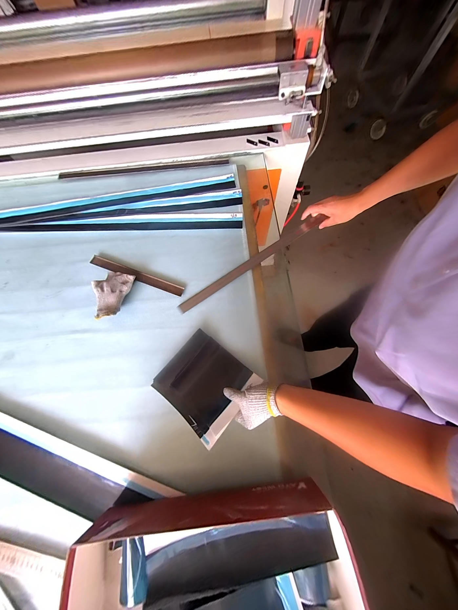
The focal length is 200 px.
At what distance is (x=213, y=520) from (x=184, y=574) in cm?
11.6

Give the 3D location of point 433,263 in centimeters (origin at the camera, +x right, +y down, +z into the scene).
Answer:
(22.9, -4.7, 22.5)

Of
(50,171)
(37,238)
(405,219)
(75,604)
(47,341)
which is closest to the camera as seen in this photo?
(75,604)

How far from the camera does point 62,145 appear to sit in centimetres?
62.9

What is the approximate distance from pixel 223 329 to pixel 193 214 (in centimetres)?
36.5

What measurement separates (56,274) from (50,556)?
2.016 feet

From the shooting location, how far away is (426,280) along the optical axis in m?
0.230

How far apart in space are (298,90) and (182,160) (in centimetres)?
38.3

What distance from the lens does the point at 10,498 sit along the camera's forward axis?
1.368ft

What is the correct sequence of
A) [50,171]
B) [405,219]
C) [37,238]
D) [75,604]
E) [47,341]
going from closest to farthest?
[75,604] < [47,341] < [37,238] < [50,171] < [405,219]

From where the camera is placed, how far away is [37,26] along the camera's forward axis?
0.739 metres

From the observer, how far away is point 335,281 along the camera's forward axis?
1.405 metres

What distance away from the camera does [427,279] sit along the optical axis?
0.750 ft

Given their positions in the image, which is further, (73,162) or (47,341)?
(73,162)

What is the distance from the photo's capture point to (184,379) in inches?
17.72

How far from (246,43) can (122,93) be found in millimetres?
353

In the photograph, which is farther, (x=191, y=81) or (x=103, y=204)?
(x=103, y=204)

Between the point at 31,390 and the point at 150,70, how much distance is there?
872 mm

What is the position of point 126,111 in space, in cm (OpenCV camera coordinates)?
(-28.7, -53.9, 55.9)

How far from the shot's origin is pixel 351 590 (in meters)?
0.368

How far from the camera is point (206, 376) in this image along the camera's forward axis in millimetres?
451

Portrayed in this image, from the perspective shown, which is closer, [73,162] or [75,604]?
[75,604]

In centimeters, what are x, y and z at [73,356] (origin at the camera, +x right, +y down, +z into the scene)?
(-38.5, 12.8, 49.8)
